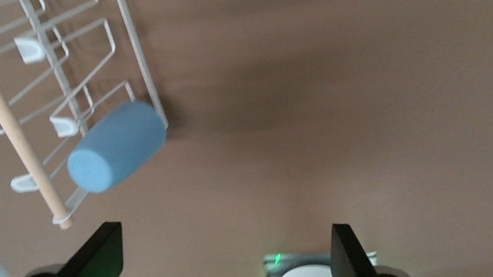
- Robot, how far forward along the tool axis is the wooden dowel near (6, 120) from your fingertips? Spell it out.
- Seventeen centimetres.
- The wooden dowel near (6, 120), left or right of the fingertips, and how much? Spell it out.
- Left by twenty-two centimetres.
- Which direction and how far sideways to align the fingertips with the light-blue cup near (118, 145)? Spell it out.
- Left by fourteen centimetres.
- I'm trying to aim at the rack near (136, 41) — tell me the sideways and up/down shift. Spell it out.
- Left by fourteen centimetres, then up by eleven centimetres.
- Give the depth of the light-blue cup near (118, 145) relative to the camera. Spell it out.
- Thirty-nine centimetres.
